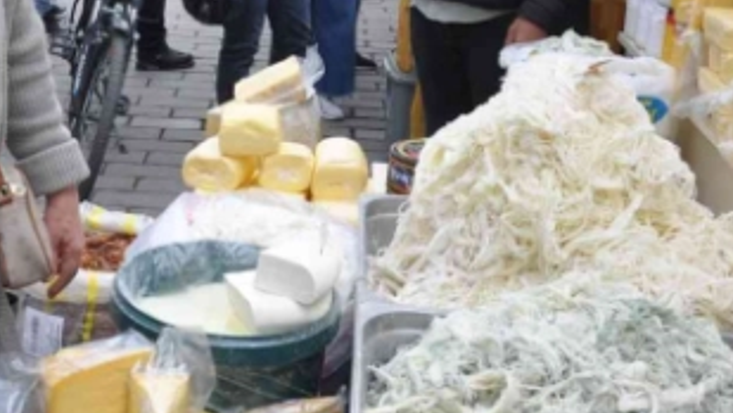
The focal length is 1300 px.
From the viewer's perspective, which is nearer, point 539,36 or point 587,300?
point 587,300

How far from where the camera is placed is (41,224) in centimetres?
237

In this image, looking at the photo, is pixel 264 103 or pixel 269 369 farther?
pixel 264 103

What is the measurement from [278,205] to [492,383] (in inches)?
48.4

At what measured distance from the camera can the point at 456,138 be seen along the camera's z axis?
279cm

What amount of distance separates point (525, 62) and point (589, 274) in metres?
0.80

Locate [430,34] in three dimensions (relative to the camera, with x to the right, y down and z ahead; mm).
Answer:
(231, -624, 4720)

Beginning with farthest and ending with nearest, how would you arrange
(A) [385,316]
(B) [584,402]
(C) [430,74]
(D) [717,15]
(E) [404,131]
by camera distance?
(E) [404,131] > (C) [430,74] > (D) [717,15] > (A) [385,316] > (B) [584,402]

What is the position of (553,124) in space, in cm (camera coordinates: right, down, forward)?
(39, -17, 273)

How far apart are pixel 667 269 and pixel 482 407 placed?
0.63 metres

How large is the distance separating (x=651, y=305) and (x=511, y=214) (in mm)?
353

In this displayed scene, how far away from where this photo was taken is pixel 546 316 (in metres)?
2.40

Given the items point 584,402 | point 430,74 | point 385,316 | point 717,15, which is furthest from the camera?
point 430,74

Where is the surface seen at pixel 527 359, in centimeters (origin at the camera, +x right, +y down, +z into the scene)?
(27, 26, 224)

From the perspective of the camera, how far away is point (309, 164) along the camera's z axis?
3.63m

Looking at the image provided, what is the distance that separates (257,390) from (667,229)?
3.03ft

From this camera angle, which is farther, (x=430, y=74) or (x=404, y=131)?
(x=404, y=131)

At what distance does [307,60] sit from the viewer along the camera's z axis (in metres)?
6.30

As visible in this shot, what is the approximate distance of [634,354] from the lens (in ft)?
7.46

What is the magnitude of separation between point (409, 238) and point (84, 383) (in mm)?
894

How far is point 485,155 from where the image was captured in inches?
107

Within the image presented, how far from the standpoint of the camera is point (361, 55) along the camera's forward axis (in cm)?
890

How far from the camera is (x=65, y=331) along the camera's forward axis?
2993mm
